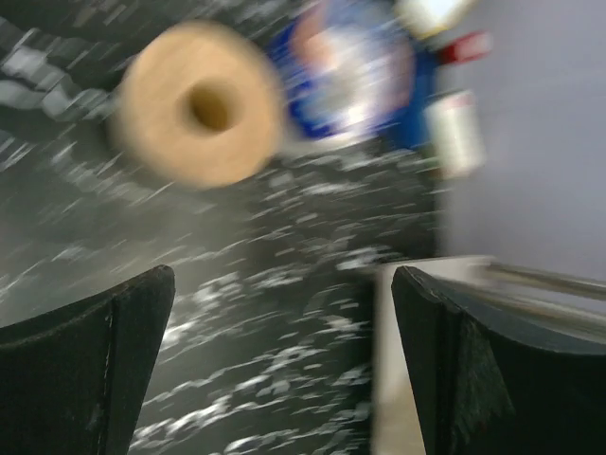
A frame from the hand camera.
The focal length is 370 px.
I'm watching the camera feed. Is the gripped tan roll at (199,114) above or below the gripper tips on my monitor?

In the image, the gripped tan roll at (199,114) is above the gripper tips.

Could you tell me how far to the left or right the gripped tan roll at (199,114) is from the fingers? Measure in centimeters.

That's 7.3 cm left.

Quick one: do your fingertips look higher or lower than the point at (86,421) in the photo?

The fingertips are higher in the photo.

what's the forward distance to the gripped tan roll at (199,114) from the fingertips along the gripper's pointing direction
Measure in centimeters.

About 18.1 cm, forward only.

